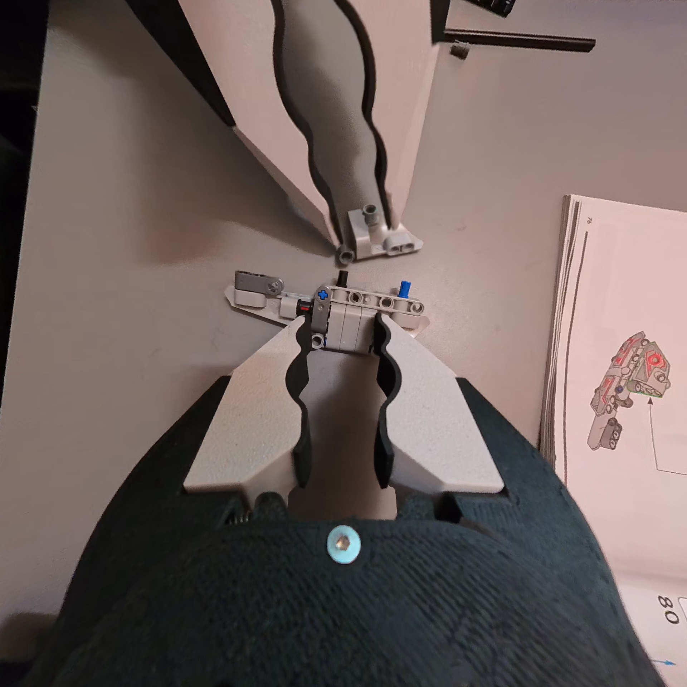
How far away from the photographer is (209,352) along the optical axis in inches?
6.13

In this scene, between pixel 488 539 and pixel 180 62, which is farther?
pixel 180 62

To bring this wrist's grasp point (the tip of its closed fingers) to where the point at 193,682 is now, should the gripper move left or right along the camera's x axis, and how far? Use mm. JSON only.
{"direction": "left", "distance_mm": 19}

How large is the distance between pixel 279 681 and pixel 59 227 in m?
0.218

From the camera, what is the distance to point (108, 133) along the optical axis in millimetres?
161

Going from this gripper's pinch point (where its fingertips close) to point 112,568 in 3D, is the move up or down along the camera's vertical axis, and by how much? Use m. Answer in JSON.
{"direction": "down", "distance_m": 0.053}

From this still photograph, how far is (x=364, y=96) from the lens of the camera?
0.340ft

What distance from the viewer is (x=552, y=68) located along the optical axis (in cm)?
16.7

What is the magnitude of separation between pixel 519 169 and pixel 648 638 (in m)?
0.242

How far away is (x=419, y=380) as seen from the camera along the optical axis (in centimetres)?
9.2

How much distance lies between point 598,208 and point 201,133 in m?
0.227

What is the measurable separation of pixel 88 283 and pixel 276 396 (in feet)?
0.481

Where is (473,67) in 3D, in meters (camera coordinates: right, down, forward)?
(0.075, -0.159, 0.166)

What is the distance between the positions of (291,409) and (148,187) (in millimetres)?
161

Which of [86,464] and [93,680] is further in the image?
[86,464]

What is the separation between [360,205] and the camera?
162 millimetres

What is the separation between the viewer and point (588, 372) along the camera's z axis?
0.508ft

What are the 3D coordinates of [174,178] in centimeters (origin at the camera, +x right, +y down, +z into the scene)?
(-9.4, -9.2, 16.0)

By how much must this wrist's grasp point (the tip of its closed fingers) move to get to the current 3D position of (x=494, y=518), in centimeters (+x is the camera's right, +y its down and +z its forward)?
(3.0, 4.9, -9.6)

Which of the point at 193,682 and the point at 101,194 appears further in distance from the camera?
the point at 101,194

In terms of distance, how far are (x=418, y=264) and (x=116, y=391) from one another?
0.177 metres

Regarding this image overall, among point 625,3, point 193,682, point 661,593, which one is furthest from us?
point 625,3

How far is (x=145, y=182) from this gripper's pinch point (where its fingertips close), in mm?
133

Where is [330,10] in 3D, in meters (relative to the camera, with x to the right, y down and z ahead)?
(-0.008, -0.192, 0.167)

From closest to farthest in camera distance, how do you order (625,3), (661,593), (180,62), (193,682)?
(193,682) → (180,62) → (661,593) → (625,3)

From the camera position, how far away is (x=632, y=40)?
16.8 cm

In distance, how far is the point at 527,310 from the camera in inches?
6.29
